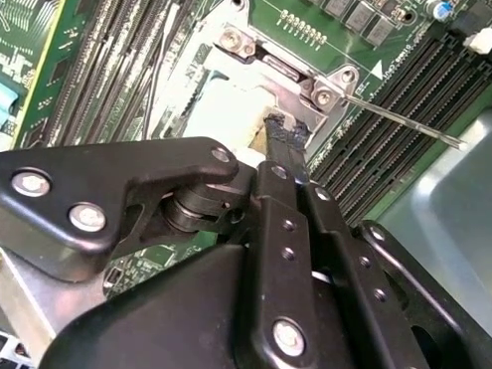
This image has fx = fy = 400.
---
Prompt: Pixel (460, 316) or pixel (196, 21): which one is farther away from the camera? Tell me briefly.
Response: Farther: pixel (196, 21)

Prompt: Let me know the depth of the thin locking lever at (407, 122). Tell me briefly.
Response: That's 17.6 centimeters.

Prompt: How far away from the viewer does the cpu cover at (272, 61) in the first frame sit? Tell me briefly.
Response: 16.2 centimeters.

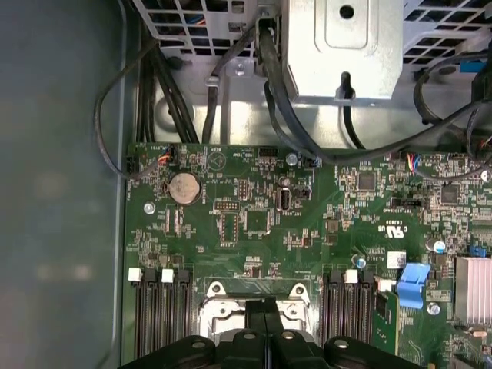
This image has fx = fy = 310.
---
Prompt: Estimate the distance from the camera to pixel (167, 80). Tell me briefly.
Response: About 21.0 centimeters from the camera.

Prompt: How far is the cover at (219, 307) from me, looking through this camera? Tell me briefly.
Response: The camera is 19.7 centimeters from the cover at (219, 307).

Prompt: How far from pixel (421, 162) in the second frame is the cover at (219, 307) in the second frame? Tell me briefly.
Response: Roughly 16.8 centimeters.

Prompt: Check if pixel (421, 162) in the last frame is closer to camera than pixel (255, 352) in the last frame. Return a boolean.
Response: False

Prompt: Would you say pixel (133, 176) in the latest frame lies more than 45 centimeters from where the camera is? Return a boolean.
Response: False

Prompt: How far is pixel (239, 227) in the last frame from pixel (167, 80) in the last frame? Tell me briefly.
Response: Looks like 11.2 centimeters.

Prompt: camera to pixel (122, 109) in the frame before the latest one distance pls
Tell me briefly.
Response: Maybe 17.8 centimeters.

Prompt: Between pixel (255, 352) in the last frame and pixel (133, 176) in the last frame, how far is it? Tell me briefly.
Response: Somewhere around 13.1 centimeters.

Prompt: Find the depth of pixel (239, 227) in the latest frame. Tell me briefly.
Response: 20.5 centimeters.

